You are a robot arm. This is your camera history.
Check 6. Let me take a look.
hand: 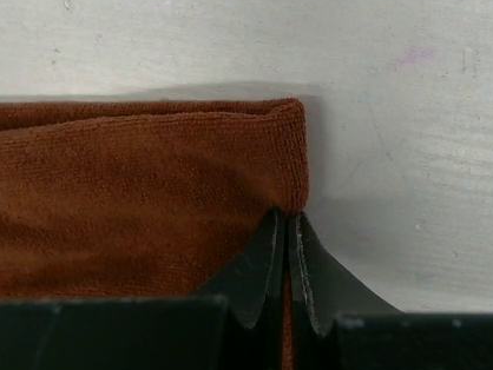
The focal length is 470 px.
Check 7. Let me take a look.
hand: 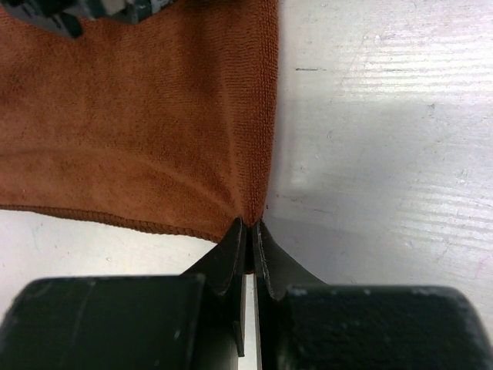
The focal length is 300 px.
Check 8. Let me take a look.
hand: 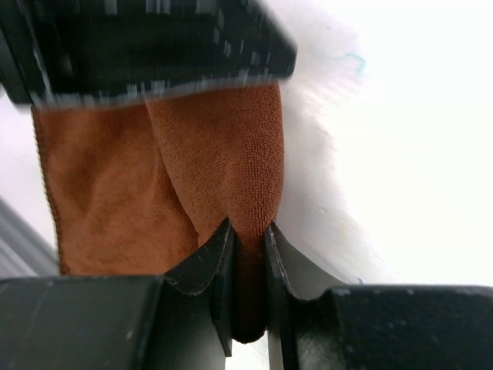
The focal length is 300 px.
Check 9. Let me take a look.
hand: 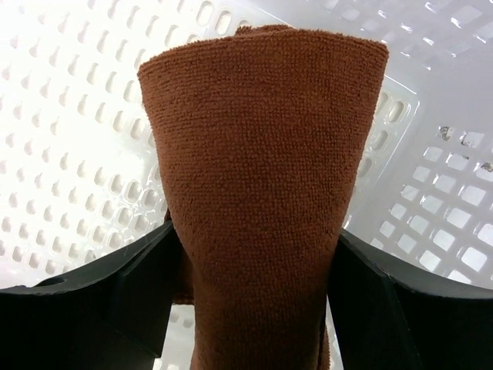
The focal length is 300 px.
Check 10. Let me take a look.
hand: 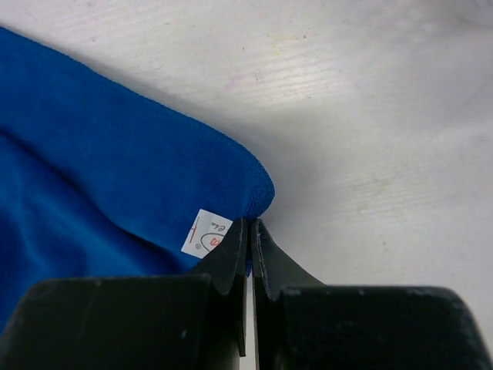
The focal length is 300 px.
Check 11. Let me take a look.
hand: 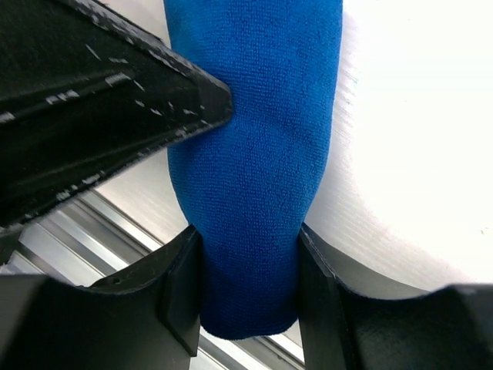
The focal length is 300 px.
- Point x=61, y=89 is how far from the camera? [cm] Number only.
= 7.3
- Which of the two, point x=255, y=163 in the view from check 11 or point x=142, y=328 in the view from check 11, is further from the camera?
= point x=255, y=163 in the view from check 11
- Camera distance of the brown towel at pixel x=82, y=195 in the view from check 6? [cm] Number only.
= 15.1
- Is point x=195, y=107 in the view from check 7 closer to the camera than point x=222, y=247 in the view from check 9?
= no
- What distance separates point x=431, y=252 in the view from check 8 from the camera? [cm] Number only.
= 16.3
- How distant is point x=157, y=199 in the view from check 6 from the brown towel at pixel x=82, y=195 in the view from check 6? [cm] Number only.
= 2.4
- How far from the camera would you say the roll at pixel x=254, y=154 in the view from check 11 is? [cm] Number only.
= 10.1
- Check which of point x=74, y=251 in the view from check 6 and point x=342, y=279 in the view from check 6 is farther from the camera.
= point x=74, y=251 in the view from check 6
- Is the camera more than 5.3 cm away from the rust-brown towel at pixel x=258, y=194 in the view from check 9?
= yes
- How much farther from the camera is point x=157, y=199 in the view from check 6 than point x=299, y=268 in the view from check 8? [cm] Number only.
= 6.2
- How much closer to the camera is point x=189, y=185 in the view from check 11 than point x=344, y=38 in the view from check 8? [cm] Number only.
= 6.4
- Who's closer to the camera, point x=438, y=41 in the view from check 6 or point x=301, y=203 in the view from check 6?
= point x=438, y=41 in the view from check 6
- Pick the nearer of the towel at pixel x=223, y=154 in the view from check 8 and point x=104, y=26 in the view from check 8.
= point x=104, y=26 in the view from check 8
